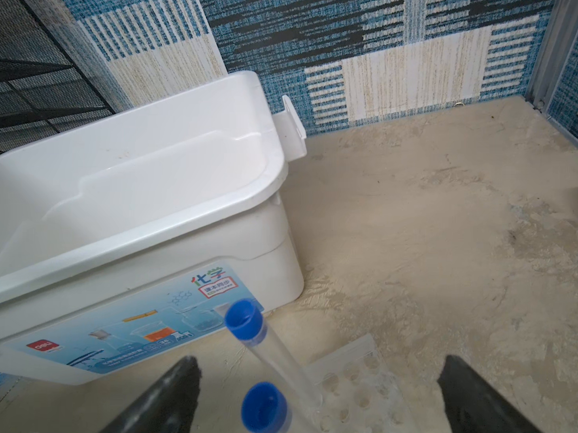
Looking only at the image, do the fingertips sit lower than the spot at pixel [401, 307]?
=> Yes.
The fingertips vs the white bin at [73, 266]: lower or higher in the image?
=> The fingertips are lower in the image.
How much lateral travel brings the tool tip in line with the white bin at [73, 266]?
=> For the white bin at [73, 266]: 148 mm to the left.
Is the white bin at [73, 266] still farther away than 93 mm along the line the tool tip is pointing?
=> no
